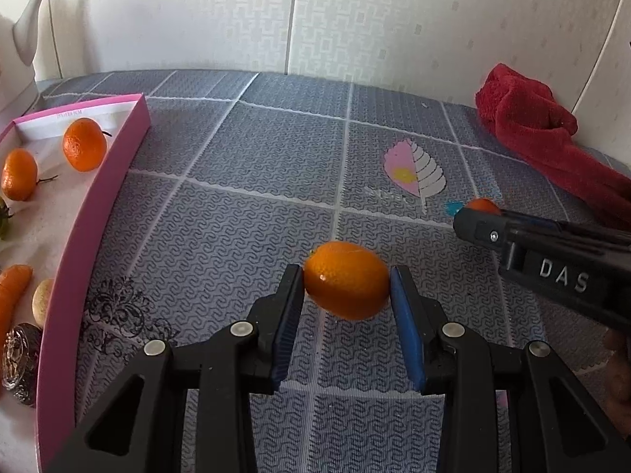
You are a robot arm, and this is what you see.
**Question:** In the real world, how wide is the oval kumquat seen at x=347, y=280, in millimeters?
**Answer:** Side to side, the width of the oval kumquat seen at x=347, y=280 is about 37 millimeters.

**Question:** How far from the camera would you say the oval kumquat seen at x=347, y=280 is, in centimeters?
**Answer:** From the viewpoint of this photo, the oval kumquat seen at x=347, y=280 is 11.2 centimeters away.

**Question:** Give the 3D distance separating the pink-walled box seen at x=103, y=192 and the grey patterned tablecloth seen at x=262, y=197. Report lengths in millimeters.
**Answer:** Measured in 3D, the distance from the pink-walled box seen at x=103, y=192 to the grey patterned tablecloth seen at x=262, y=197 is 104 millimeters.

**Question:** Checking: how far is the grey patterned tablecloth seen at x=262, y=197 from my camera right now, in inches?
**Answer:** The grey patterned tablecloth seen at x=262, y=197 appears at a camera distance of 7.0 inches.

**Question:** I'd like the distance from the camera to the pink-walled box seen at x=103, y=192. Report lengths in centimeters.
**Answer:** The pink-walled box seen at x=103, y=192 sits 13.3 centimeters from the camera.

